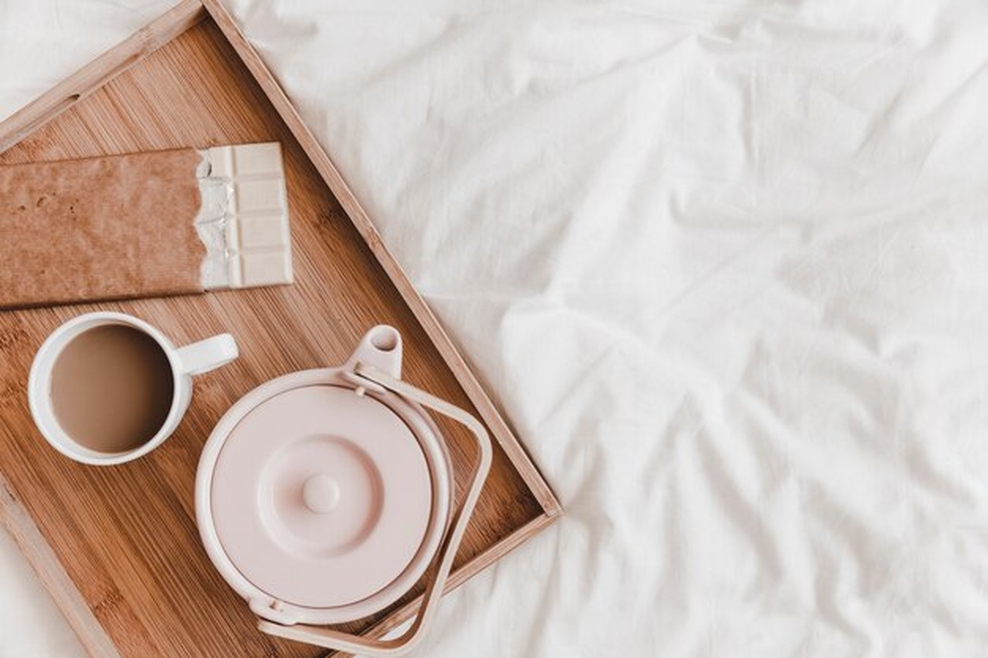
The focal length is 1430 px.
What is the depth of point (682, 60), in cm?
85.1
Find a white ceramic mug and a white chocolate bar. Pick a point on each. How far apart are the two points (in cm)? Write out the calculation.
White ceramic mug: pixel (175, 358), depth ~ 76.7 cm
White chocolate bar: pixel (243, 216), depth ~ 82.9 cm
Offset in the image plane ~ 8.5 cm
Depth offset = 82.9 - 76.7 = 6.2 cm
Distance = sqrt(offset in the image plane**2 + depth offset**2) = sqrt(8.5**2 + 6.2**2) = 10.5 cm
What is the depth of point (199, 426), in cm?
82.1
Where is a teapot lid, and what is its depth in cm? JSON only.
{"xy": [321, 496], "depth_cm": 75.1}
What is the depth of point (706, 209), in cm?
84.5
